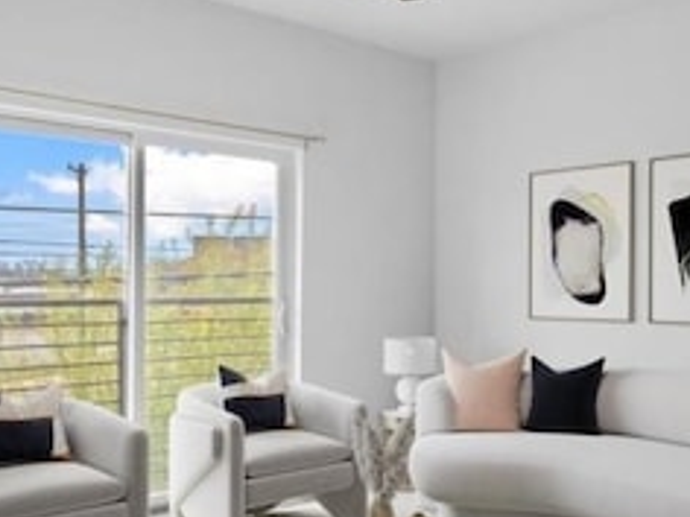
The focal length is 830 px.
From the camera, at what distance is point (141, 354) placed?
4.70m

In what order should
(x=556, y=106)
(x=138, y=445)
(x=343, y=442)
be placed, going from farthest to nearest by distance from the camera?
(x=556, y=106)
(x=343, y=442)
(x=138, y=445)

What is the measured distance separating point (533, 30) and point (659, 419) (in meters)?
2.53

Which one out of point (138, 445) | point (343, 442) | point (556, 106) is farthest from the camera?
point (556, 106)

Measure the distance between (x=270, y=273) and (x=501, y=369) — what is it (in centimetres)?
157

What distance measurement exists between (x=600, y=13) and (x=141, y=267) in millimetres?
2956

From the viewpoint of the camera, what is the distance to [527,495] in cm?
378

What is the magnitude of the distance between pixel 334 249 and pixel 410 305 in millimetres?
725

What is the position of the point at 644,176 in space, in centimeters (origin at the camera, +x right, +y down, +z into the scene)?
(172, -46, 452)

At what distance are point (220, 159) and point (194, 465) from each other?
1837 mm

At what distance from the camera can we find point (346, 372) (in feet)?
17.7

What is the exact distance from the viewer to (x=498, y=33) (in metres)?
5.18

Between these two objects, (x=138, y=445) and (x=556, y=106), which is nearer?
(x=138, y=445)

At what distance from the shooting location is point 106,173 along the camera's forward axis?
15.3ft

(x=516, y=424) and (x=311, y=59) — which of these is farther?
(x=311, y=59)

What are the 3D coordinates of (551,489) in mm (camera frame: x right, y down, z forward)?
(963, 1069, 3705)

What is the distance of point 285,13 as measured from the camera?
16.4 feet

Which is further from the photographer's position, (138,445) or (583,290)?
(583,290)

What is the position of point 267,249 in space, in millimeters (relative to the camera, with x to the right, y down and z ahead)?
(-425, -46, 5212)

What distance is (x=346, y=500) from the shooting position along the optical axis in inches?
166

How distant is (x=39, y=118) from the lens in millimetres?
4467

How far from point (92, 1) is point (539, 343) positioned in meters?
3.12

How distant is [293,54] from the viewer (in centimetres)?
517
